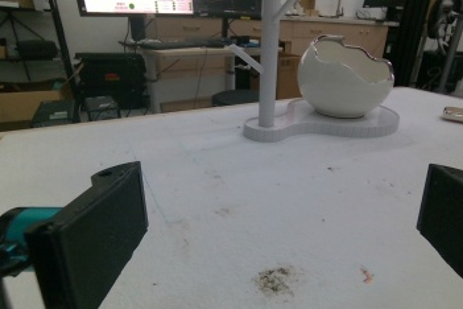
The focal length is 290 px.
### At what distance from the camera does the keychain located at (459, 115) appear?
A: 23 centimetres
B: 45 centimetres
B: 45 centimetres

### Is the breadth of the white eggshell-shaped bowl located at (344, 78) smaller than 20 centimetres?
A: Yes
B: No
A: Yes

